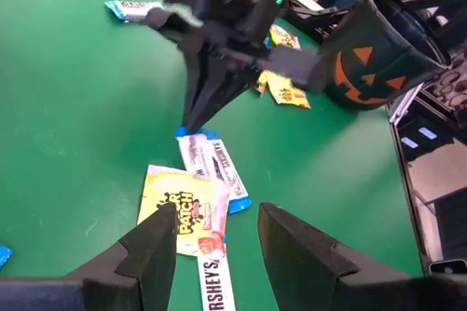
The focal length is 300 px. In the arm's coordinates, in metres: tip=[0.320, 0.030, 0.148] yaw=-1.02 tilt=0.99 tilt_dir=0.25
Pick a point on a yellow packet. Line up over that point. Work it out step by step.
Yellow packet: at (199, 195)
Going straight down, the gripper lands at: (122, 292)
Gap right in the image: about 0.060 m
Gap up in the image: about 0.091 m
Image right, in the arm's axes = (cos(yaw), sin(yaw)) = (cos(-1.02), sin(-1.02)) = (0.523, -0.852)
Image up, in the arm's axes = (-sin(yaw), cos(yaw)) = (0.852, 0.523)
Move = gap right * image right + gap up * image up = 0.060 * (0.523, -0.852) + 0.091 * (0.852, 0.523) = (0.109, -0.004) m
New position = tip + move = (0.320, 0.030) + (0.109, -0.004) = (0.429, 0.026) m
Distance to move = sqrt(0.109^2 + (-0.004)^2) = 0.109 m
Lined up to begin with (within 0.02 m)? 0.109 >= 0.02, so no
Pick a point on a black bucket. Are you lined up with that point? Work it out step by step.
Black bucket: at (383, 51)
Going straight down, the gripper lands at: (122, 292)
Gap right in the image: about 0.297 m
Gap up in the image: about 0.319 m
Image right, in the arm's axes = (cos(yaw), sin(yaw)) = (cos(-1.02), sin(-1.02)) = (0.523, -0.852)
Image up, in the arm's axes = (-sin(yaw), cos(yaw)) = (0.852, 0.523)
Move = gap right * image right + gap up * image up = 0.297 * (0.523, -0.852) + 0.319 * (0.852, 0.523) = (0.427, -0.086) m
New position = tip + move = (0.320, 0.030) + (0.427, -0.086) = (0.747, -0.056) m
Distance to move = sqrt(0.427^2 + (-0.086)^2) = 0.436 m
Lined up (within 0.02 m)? 0.436 >= 0.02, so no
